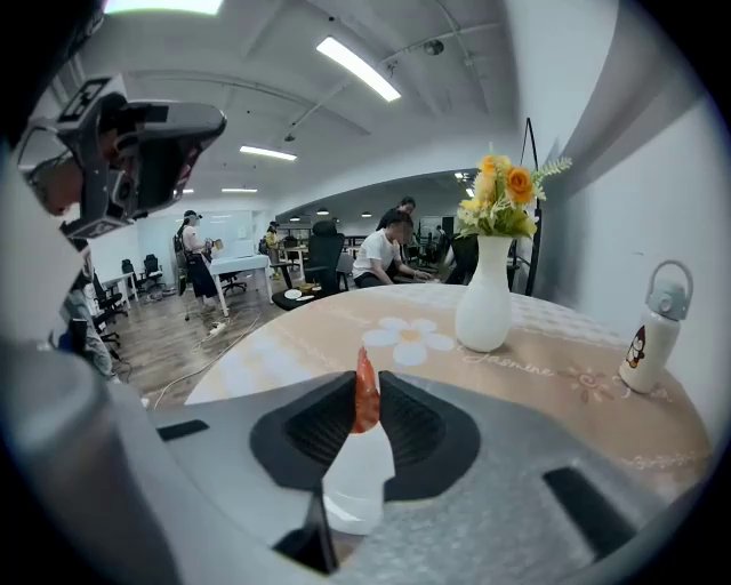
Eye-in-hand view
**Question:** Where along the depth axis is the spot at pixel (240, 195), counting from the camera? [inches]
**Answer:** 199.6

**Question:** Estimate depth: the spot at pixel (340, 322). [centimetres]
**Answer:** 40.6

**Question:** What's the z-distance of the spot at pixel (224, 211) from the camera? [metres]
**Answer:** 4.880

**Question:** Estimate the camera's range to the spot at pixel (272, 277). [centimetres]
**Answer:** 436.4

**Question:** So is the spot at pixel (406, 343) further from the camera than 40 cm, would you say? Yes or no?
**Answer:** no

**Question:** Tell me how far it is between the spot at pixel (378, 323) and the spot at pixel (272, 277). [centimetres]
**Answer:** 475.0

